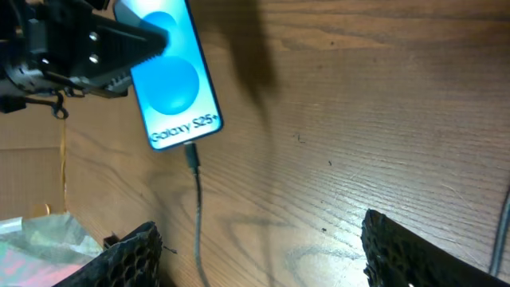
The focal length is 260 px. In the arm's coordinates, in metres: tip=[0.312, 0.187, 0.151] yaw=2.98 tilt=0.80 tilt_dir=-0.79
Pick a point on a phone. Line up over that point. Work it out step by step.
Phone: pixel (174, 88)
Spot straight below the gripper: (374, 184)
Error right in the image ≈ -0.154 m
Error up in the image ≈ 0.085 m
Image right, in the arm's axes = (cos(yaw), sin(yaw)) = (cos(2.98), sin(2.98)) = (-0.987, 0.161)
Image up, in the arm's axes = (-sin(yaw), cos(yaw)) = (-0.161, -0.987)
Move = error right × image right + error up × image up = -0.154 × (-0.987, 0.161) + 0.085 × (-0.161, -0.987) = (0.138, -0.109) m
New position = tip + move = (0.312, 0.187) + (0.138, -0.109) = (0.450, 0.078) m
Distance to move = √(0.138² + (-0.109)²) = 0.176 m
Lined up before moving (within 0.02 m)? 0.176 ≥ 0.02, so no
